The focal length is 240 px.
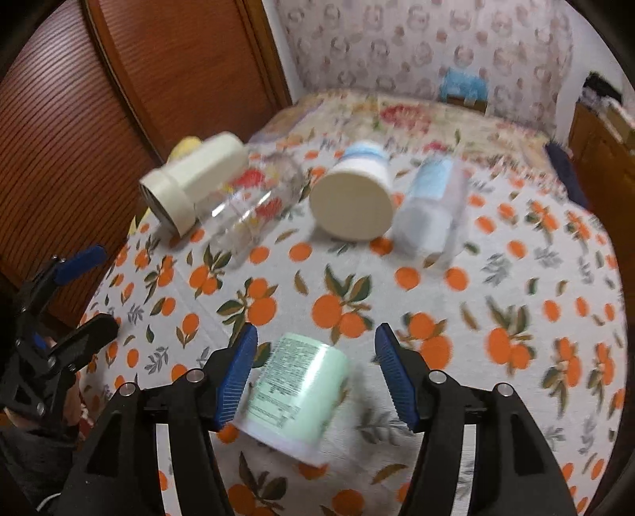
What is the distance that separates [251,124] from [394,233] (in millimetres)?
1122

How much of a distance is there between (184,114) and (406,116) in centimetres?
94.5

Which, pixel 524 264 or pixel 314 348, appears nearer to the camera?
pixel 314 348

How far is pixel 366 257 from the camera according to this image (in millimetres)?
203

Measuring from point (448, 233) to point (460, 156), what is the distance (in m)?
0.712

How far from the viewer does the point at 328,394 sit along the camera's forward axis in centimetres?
11.3

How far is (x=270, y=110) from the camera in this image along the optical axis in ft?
3.608

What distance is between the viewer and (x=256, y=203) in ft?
0.687

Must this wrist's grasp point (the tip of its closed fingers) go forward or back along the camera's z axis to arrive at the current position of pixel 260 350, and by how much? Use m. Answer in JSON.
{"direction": "forward", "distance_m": 0.047}

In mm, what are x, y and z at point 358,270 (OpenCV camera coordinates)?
(34, 2, 198)

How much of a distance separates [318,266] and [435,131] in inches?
36.74

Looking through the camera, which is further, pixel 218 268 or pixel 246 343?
pixel 218 268

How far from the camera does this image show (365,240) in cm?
21.2

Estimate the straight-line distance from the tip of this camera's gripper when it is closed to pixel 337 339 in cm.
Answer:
4.6

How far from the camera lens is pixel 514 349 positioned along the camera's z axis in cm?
13.0

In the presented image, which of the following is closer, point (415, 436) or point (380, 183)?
point (415, 436)

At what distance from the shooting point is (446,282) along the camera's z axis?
0.174m

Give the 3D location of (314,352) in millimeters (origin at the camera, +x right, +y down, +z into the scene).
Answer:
(-1, 43, 120)

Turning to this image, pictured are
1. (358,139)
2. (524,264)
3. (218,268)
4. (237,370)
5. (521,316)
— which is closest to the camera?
(237,370)

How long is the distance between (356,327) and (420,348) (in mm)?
49

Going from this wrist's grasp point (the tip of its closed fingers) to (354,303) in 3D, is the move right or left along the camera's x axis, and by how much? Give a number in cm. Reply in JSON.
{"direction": "right", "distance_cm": 2.8}

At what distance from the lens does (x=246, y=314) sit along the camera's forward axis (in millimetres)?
197

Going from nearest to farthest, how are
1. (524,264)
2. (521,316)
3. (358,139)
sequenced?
1. (521,316)
2. (524,264)
3. (358,139)

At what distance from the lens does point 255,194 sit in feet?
0.684

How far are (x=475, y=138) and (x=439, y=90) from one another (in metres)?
1.067

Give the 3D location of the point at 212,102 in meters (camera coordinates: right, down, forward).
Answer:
(-0.436, -0.694, 0.786)

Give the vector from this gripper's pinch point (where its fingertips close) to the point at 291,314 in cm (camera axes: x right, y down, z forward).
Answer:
(-2.0, 0.0, 5.9)
